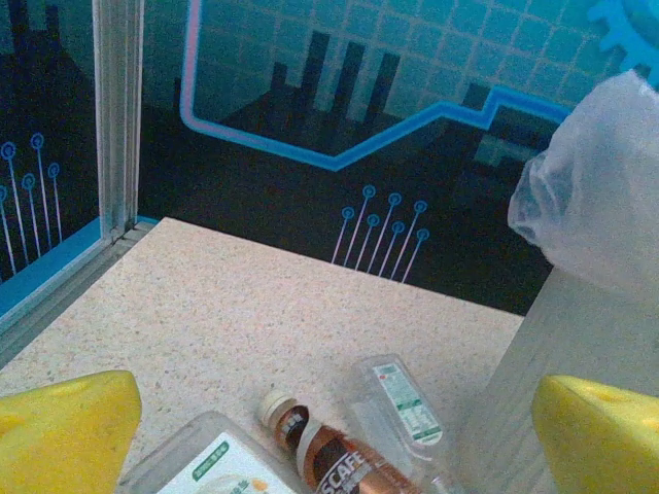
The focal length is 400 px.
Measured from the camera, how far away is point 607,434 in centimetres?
6.8

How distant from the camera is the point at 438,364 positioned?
475 mm

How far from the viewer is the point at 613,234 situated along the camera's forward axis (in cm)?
20.4

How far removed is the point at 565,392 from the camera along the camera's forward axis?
0.264 feet

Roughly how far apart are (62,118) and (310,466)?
1.435 feet

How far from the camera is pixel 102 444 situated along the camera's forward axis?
3.19 inches

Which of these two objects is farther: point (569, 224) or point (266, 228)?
point (266, 228)

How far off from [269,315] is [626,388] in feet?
1.14

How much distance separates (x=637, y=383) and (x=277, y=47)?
46.4 cm

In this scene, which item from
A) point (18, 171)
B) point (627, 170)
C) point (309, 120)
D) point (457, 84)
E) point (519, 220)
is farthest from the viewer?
point (309, 120)

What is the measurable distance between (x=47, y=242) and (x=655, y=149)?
22.14 inches

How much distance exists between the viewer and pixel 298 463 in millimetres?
301

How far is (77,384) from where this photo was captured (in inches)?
3.21

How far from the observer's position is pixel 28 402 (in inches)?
2.89

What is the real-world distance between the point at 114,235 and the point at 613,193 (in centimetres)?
57.1

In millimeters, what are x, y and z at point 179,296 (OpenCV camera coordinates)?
(-171, 58, 456)

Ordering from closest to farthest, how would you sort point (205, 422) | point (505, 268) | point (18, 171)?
point (205, 422) → point (18, 171) → point (505, 268)

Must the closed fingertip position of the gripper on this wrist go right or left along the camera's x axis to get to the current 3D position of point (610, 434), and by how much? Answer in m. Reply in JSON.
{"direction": "right", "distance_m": 0.047}

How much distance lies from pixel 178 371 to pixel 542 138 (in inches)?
19.35

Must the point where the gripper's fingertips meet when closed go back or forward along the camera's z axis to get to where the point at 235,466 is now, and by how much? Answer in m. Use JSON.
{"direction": "forward", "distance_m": 0.168}

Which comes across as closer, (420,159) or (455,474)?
(455,474)

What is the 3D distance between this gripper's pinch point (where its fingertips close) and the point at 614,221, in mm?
187

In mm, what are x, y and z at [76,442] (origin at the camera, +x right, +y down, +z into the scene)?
(-47, 36, 73)

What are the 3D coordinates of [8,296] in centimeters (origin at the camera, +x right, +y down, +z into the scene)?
(-33.3, 5.2, 41.1)

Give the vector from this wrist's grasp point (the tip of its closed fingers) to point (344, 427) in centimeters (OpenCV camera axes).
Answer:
(1.3, 13.3, 27.5)

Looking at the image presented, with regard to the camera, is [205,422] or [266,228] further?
[266,228]

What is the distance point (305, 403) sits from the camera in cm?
38.0
